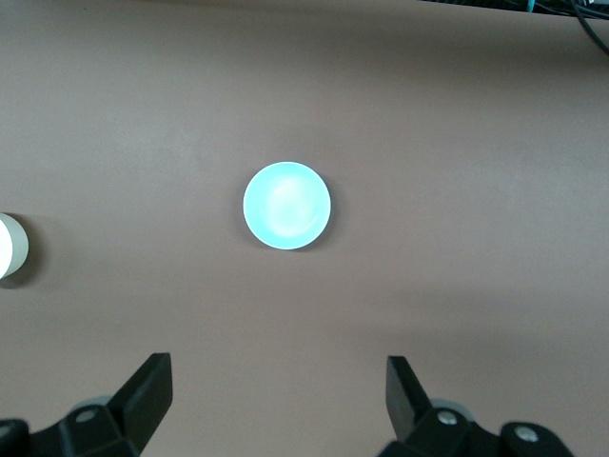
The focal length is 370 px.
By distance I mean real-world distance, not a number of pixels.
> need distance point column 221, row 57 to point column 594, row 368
About 723 mm.
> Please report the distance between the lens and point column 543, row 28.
524 mm, roughly.
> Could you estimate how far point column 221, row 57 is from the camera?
The depth is 546 mm.
